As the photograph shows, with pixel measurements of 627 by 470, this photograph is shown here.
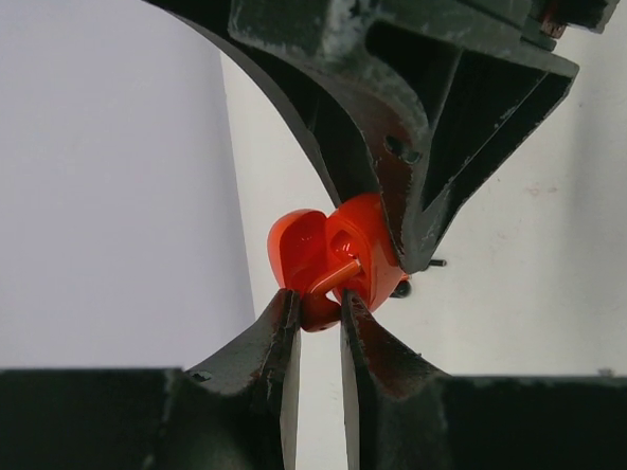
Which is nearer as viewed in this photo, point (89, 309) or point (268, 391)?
point (268, 391)

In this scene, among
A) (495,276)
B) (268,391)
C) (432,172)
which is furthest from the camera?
(495,276)

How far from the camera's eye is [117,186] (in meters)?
0.61

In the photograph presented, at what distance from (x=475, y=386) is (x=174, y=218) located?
66.9 cm

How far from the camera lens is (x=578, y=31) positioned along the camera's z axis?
0.25m

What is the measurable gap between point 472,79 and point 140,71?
0.62 metres

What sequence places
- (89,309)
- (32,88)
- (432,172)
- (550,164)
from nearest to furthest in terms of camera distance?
(432,172)
(550,164)
(32,88)
(89,309)

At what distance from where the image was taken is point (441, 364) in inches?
15.21

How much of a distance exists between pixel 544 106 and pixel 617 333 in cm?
21.4

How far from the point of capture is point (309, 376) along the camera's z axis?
1.994 ft

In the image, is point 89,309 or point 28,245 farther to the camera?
point 89,309

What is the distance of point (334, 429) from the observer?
57.8 centimetres

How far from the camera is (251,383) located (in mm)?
64

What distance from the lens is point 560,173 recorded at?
0.27m

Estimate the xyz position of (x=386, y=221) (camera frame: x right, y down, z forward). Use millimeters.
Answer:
(23, -4, 134)

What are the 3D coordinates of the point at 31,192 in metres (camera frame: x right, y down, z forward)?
(-0.372, -0.056, 0.550)

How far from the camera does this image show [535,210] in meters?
0.29

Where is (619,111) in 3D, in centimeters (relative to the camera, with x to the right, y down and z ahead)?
(17.7, -7.1, 23.7)

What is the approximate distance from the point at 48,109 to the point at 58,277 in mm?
226

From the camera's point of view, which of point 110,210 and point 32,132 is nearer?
point 32,132

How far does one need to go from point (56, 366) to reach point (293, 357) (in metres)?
0.62

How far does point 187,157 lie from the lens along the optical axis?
0.66m

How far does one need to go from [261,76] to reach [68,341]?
24.53 inches
